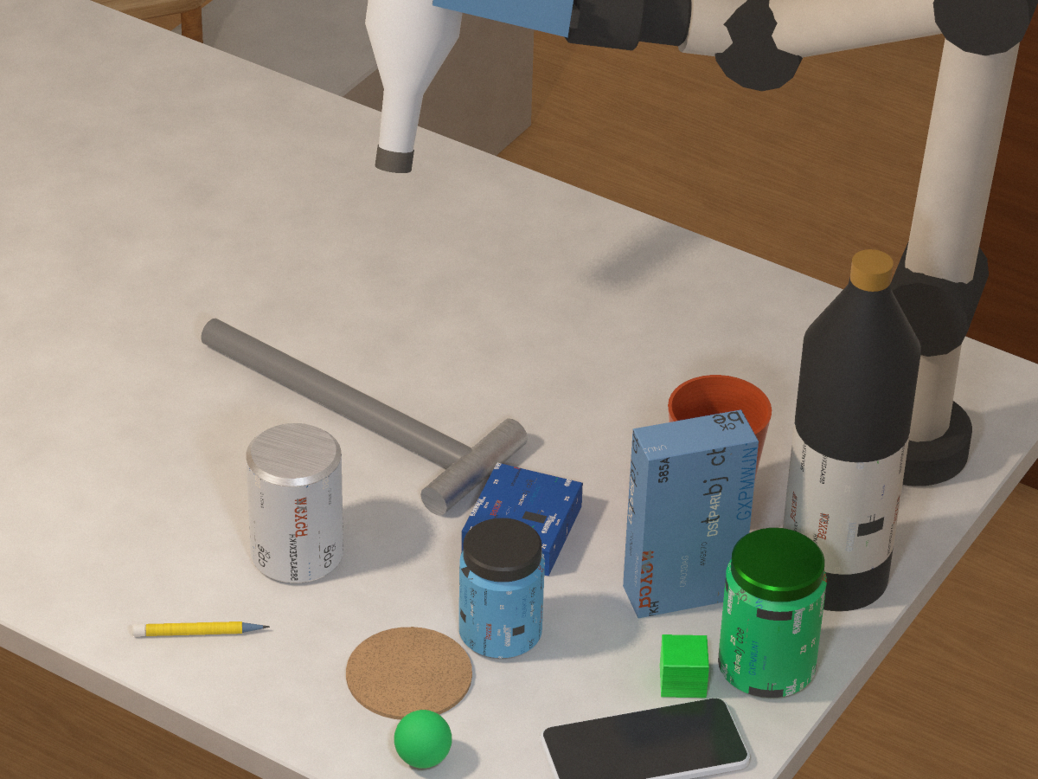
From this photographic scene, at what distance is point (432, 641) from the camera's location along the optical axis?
88.34 inches

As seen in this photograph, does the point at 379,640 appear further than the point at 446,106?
No

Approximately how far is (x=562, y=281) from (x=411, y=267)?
0.137m

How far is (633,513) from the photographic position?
7.334 feet

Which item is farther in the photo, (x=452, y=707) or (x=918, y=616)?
(x=918, y=616)

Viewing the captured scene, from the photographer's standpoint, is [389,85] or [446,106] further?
[446,106]

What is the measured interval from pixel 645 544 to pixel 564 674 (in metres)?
0.117

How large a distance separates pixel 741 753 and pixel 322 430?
1.360 ft

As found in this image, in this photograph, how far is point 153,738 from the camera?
3426mm

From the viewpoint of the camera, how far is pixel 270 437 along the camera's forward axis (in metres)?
2.263

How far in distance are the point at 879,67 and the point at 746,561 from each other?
8.297ft

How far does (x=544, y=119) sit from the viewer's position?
4442mm

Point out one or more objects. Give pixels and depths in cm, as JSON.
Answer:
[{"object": "bottle", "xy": [854, 432], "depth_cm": 216.9}]

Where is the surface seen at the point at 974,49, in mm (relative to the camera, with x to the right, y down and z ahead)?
(335, -250, 2136)

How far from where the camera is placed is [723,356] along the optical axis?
2.530 meters

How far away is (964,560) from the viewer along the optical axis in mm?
3697

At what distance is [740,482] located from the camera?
2.212 m

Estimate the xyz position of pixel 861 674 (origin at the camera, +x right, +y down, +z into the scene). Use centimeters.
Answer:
(26.5, 22.1, 224.8)
